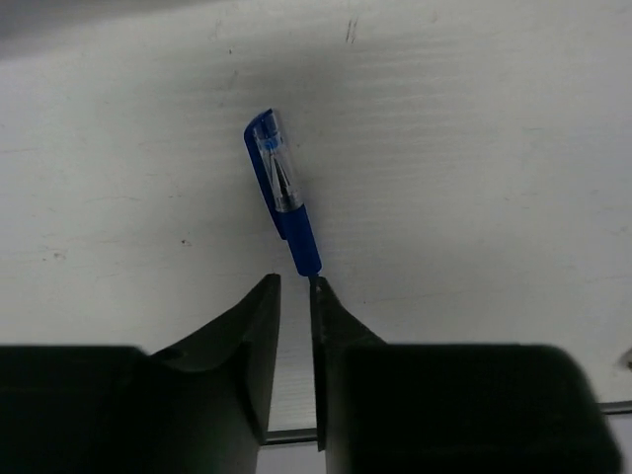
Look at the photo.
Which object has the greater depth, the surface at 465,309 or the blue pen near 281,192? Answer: The surface at 465,309
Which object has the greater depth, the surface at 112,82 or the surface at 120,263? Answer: The surface at 120,263
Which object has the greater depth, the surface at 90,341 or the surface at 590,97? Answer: The surface at 90,341
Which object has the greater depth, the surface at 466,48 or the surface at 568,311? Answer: The surface at 568,311
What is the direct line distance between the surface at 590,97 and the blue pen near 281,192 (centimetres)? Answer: 11.0 cm
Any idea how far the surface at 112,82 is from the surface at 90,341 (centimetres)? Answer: 12.4 cm
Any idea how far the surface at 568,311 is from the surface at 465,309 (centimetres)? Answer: 5.0 cm
